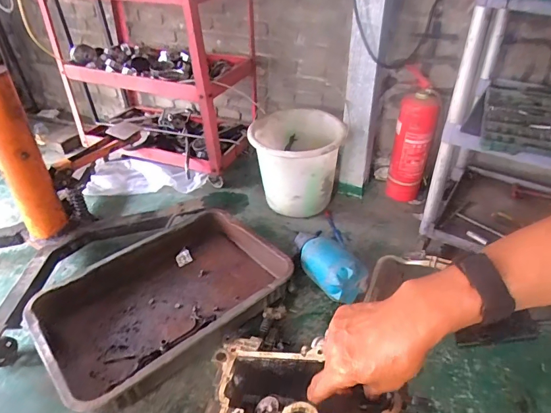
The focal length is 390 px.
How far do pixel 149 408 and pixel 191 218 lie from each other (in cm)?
62.2

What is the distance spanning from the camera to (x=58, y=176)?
125.6cm

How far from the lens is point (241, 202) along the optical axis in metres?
1.60

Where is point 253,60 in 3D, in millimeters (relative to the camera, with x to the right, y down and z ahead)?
(-79, -538, 1452)

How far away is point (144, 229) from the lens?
1421mm

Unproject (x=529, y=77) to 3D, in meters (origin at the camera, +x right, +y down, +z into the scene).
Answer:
(0.766, -0.390, 1.158)

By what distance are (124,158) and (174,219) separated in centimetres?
47.2

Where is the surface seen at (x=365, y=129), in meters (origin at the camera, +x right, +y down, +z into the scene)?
(0.321, -0.274, 1.398)

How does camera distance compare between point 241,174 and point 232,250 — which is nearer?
point 232,250

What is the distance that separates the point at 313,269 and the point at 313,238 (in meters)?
0.13

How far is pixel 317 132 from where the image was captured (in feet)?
4.85

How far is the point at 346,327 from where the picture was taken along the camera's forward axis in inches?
14.58

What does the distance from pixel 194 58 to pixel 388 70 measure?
2.130 ft

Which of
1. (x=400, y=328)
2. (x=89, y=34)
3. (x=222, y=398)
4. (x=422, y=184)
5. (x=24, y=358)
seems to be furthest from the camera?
(x=89, y=34)

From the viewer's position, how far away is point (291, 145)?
152.2 centimetres

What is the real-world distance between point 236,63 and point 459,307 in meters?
1.36

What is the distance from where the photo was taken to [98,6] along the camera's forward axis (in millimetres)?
1584

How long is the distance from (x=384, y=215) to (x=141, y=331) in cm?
90.0

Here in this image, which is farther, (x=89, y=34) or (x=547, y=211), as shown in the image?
(x=89, y=34)

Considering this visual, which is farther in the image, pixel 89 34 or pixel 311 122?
pixel 89 34

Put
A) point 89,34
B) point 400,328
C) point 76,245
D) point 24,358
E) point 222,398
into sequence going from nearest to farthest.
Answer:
point 400,328, point 222,398, point 24,358, point 76,245, point 89,34

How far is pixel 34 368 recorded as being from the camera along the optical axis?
1.02 m

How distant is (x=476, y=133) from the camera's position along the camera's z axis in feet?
3.23
